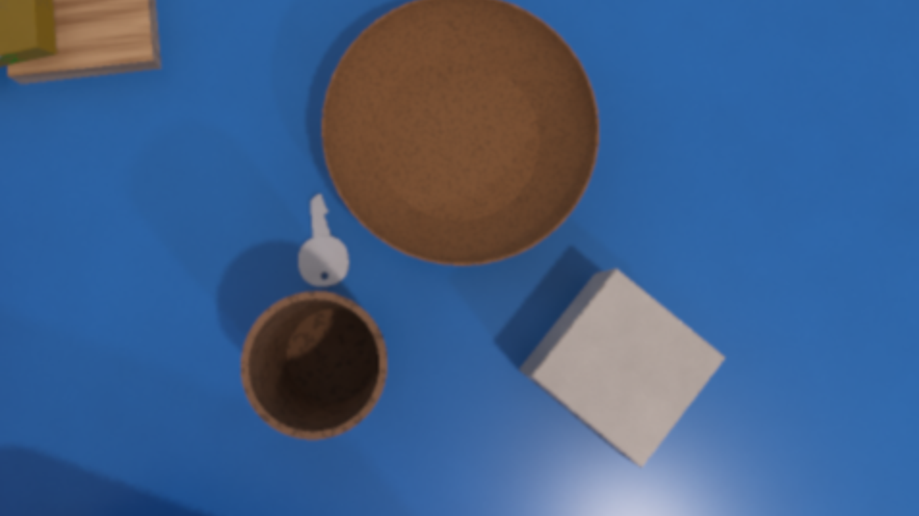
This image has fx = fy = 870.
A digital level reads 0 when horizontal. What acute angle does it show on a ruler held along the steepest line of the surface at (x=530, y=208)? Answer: approx. 43°
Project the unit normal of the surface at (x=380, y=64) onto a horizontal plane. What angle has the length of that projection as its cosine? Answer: approx. 45°
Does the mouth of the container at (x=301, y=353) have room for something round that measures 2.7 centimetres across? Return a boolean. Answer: true
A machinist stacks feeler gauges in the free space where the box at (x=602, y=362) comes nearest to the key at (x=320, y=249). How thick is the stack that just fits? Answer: approx. 9.7 centimetres
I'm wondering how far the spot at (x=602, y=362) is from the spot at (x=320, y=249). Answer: approx. 14.7 centimetres
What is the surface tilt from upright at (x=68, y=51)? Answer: approx. 90°
